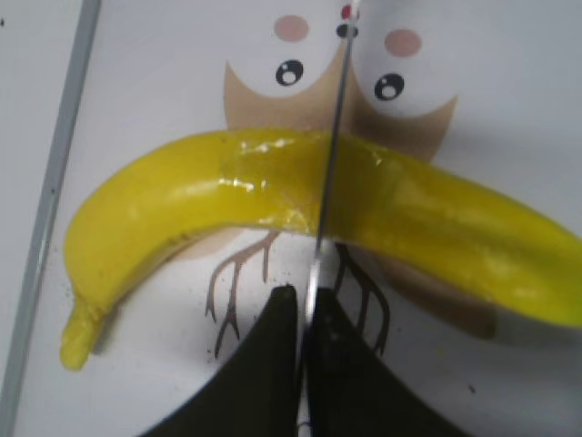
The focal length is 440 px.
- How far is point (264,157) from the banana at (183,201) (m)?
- Around 0.032m.
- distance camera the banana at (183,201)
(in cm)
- Approximately 15.0cm.
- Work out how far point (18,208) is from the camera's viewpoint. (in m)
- Its depth is about 0.198m.
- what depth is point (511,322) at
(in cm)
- Around 16.2cm.
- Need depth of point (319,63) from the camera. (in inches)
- Somewhere near 7.1in.
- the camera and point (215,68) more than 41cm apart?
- no
